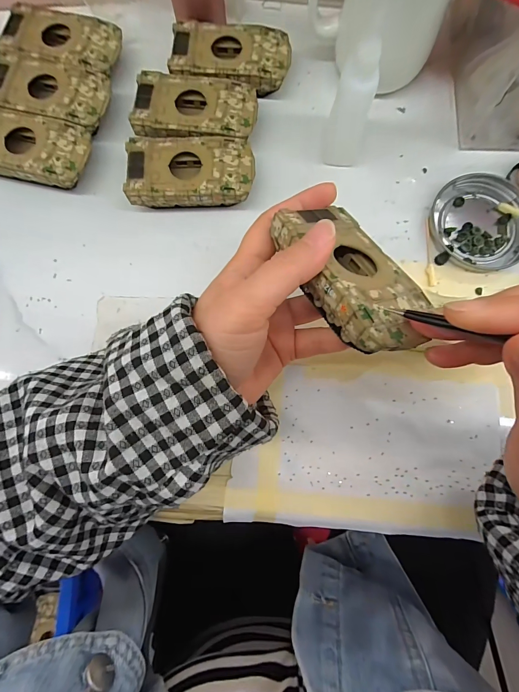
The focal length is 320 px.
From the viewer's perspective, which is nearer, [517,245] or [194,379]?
[194,379]

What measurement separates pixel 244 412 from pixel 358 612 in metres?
0.230

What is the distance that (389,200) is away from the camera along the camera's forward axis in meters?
0.266

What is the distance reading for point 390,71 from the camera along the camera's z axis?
268 mm

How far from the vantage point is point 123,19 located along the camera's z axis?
0.976ft

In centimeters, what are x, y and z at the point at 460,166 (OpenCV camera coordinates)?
(16.5, -14.8, 26.6)

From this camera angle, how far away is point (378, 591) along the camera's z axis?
28.6 centimetres

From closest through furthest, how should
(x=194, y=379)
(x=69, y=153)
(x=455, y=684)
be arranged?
(x=194, y=379) < (x=455, y=684) < (x=69, y=153)

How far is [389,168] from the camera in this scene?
271 millimetres

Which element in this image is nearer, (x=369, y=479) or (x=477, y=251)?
(x=369, y=479)

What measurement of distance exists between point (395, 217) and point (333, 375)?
0.139 meters

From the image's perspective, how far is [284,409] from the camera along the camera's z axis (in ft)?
0.780

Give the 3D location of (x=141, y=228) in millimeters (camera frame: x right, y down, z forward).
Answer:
(-96, -95, 264)

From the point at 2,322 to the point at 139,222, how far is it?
0.132 meters

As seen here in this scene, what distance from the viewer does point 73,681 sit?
161 mm

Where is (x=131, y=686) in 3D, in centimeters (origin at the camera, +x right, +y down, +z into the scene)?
(-6.9, 18.3, 17.4)

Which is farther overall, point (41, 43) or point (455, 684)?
point (41, 43)

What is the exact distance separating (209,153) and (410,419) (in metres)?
0.250

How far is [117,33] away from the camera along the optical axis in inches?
10.90

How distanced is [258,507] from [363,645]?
12.0 cm

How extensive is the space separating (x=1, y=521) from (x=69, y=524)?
0.099 ft

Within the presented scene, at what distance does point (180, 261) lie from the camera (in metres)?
0.260

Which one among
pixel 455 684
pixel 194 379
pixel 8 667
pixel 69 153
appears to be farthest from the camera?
pixel 69 153
